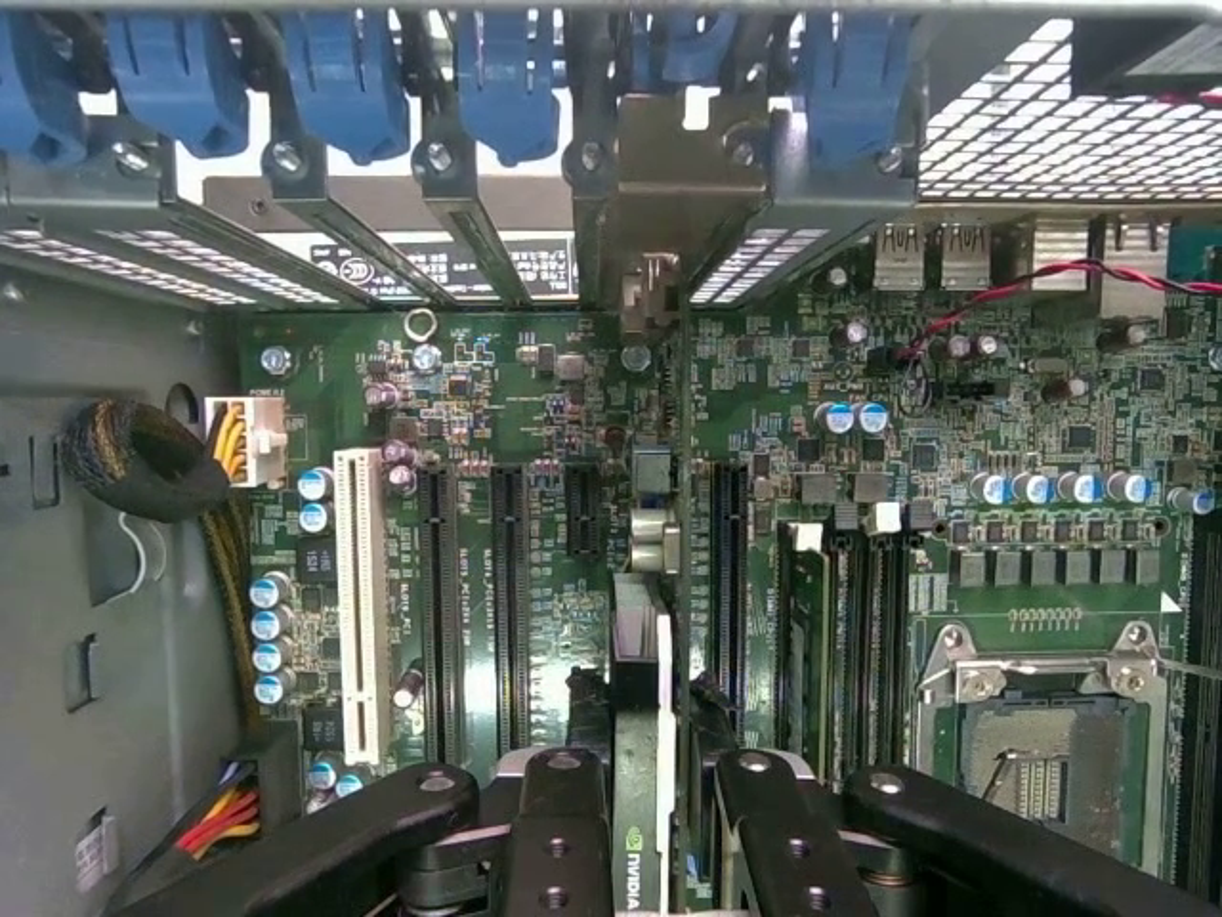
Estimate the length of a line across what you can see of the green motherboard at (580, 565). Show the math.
Actual size ≈ 27.2 cm
Edge pixels: (254, 554), (1187, 586)
Apparent size = sqrt((1187 - 254)^2 + (586 - 554)^2) = 934 px
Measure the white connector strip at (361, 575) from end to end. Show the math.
Actual size ≈ 8.5 cm
Edge pixels: (357, 449), (369, 762)
Apparent size = sqrt((369 - 357)^2 + (762 - 449)^2) = 313 px
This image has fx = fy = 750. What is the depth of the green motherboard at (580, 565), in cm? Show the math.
Depth = focal length * actual size / apparent size = 750 * 27.2 / 934 = 21.8 cm
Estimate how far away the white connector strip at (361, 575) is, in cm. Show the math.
Depth = focal length * actual size / apparent size = 750 * 8.5 / 313 = 20.4 cm
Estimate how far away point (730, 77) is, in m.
0.098
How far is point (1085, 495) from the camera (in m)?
0.213
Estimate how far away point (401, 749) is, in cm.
21.5
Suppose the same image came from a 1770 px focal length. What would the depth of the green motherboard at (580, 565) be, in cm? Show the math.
Depth = focal length * actual size / apparent size = 1770 * 27.2 / 934 = 51.5 cm
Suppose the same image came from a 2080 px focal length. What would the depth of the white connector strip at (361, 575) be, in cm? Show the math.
Depth = focal length * actual size / apparent size = 2080 * 8.5 / 313 = 56.5 cm
